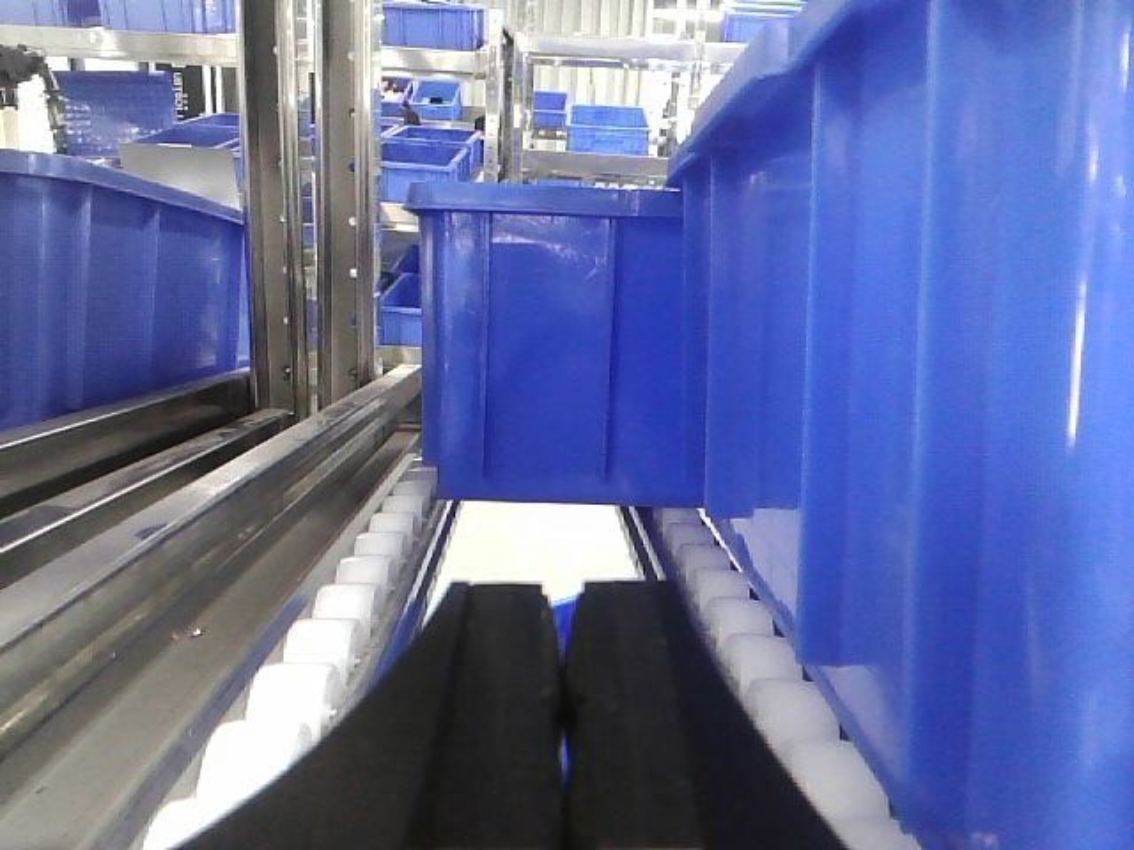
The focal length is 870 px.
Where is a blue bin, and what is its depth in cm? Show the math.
Pixel: (564, 317)
Edge pixels: (556, 188), (556, 500)
Apparent size = 500 − 188 = 312 px
Actual size ≈ 17.4 cm
Distance from the camera = focal length × actual size / apparent size = 870 × 17.4 / 312 = 48.5 cm
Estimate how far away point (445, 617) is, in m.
0.101
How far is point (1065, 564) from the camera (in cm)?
15.5
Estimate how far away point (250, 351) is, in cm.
84.3
